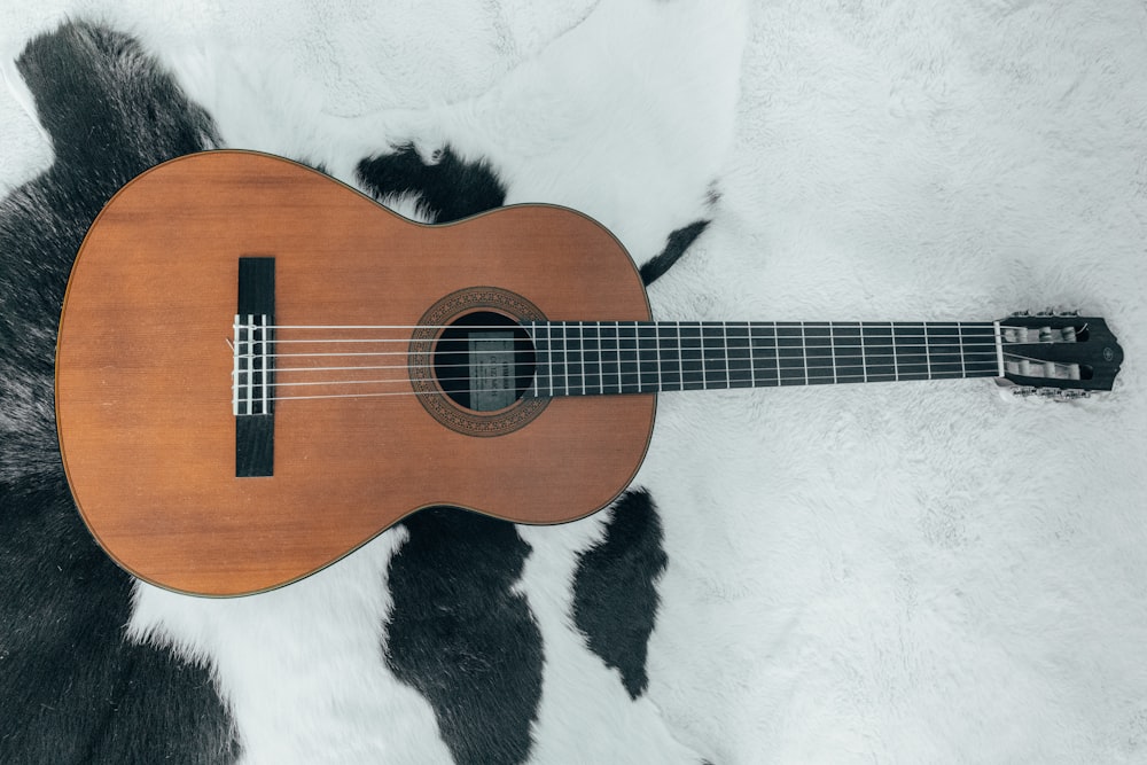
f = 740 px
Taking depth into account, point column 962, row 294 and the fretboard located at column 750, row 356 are 0.25 m apart.
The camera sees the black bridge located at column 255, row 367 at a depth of 0.62 m.
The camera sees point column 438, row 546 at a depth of 0.70 m.
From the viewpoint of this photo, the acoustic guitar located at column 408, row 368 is 0.64 m away.
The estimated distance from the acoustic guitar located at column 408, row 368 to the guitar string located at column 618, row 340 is 0.19 m.
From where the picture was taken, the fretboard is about 0.67 m away.
